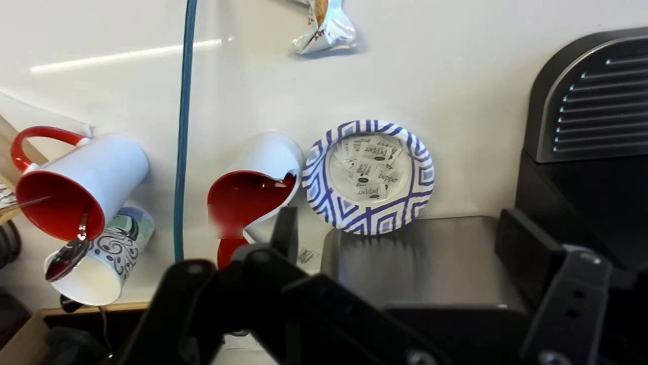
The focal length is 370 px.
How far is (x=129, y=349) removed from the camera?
0.262 ft

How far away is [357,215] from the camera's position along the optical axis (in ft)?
1.552

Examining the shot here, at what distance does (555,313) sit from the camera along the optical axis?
0.084m

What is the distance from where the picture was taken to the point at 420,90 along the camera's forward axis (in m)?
0.403

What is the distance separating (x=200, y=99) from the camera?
1.403 feet

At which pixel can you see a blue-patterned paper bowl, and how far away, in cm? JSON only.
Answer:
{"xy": [318, 187], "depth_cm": 44.8}

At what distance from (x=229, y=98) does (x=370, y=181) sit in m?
0.194

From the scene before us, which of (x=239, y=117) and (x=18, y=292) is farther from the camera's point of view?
(x=18, y=292)

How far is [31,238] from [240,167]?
0.433 meters

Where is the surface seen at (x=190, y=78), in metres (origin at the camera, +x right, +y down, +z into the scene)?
(-0.153, -0.118, 0.416)

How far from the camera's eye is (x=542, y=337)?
0.243ft

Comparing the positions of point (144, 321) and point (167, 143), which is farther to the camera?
point (167, 143)

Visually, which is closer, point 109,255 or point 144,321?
point 144,321

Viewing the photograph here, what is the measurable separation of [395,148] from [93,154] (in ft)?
1.104

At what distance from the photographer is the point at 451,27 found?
36.8 cm

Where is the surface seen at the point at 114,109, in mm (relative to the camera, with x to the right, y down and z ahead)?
(-253, -89, 443)

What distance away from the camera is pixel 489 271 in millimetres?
400

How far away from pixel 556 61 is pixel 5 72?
1.973 feet
